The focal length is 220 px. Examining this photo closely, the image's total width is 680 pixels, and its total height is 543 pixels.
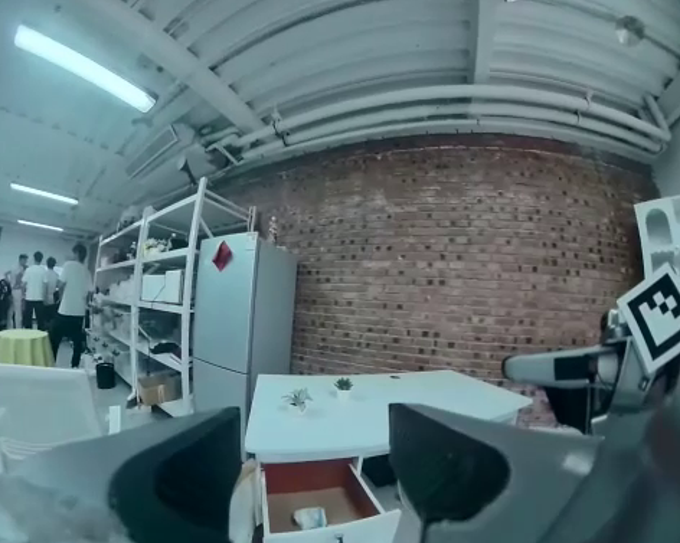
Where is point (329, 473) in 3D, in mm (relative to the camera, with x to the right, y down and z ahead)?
(-15, 626, 517)

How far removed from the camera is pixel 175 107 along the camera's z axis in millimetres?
1453

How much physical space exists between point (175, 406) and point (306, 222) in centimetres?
182.6

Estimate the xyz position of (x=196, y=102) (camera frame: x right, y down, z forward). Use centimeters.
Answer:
(-123.1, -157.9, 147.7)

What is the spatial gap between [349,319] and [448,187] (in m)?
1.161

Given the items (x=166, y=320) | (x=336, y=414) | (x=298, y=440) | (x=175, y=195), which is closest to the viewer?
(x=298, y=440)

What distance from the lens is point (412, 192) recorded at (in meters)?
1.520

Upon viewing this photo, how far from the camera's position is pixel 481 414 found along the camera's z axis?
0.653 m

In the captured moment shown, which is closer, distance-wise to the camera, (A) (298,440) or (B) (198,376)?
(A) (298,440)

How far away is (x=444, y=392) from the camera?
2.888 ft

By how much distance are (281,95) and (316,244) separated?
133.7cm

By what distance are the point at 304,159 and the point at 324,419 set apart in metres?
1.971

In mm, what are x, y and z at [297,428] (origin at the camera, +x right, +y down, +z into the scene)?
(-113, 453, 527)

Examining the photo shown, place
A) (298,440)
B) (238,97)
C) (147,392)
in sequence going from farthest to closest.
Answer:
(238,97) → (147,392) → (298,440)

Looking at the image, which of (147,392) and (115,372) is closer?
(147,392)

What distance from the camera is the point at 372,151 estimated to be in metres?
1.666

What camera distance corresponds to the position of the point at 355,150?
5.633 ft

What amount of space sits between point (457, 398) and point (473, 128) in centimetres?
180.6

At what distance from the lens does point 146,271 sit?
5.420 ft

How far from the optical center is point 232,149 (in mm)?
1773

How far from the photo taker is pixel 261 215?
1.904 m

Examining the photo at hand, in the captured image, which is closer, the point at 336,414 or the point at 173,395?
the point at 336,414

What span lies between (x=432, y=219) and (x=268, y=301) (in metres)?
1.212
